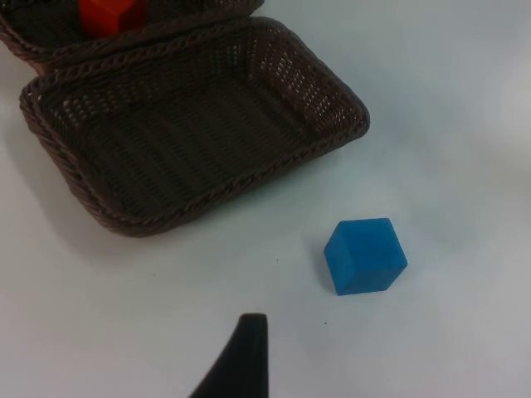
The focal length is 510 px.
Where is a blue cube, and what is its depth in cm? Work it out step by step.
Position in the image: (365, 256)
Edge pixels: (325, 260), (403, 251)
Size in pixels = sqrt((403 - 325)**2 + (260 - 251)**2) = 79 px
Actual size ~ 7.2 cm
Distance = focal length * actual size / size in pixels = 510 * 7.2 / 79 = 46.5 cm
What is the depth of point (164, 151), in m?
0.499
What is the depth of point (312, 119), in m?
0.559
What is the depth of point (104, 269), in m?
0.429
